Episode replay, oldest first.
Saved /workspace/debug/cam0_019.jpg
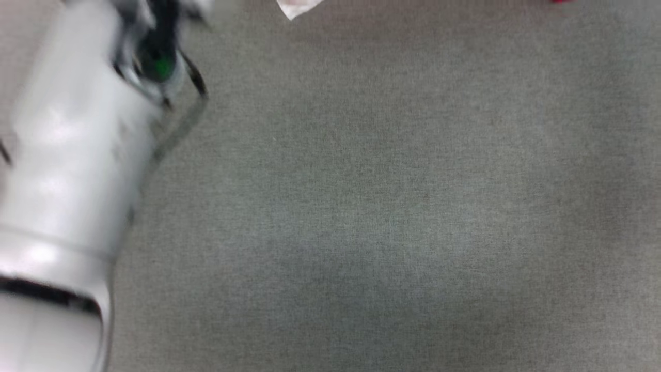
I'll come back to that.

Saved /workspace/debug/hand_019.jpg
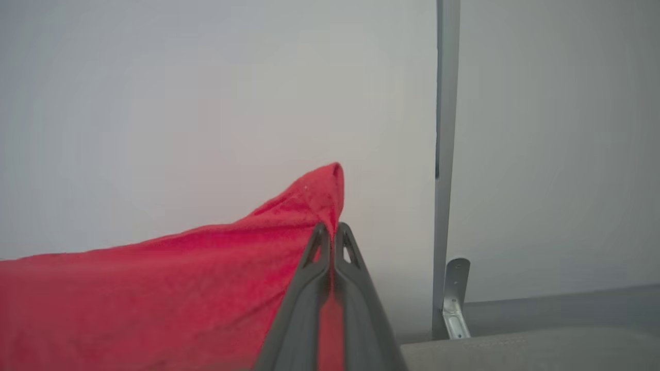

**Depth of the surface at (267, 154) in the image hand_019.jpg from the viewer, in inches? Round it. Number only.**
13

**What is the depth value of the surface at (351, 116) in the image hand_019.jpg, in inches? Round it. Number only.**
12

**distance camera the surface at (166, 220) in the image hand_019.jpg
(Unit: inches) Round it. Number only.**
15

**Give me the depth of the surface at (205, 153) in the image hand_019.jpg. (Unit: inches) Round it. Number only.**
13

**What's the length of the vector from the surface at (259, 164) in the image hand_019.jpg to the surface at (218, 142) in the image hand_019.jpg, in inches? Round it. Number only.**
2

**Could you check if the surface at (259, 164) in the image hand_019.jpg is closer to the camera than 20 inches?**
yes

